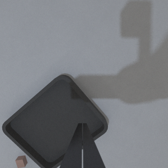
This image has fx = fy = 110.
Aiming the end effector at the block requires, in the camera image, a move down.
I need to move sideways to line up with the block, and the move is 150 mm left.
The remaining forward travel before the fingers are even with the block is 93 mm.
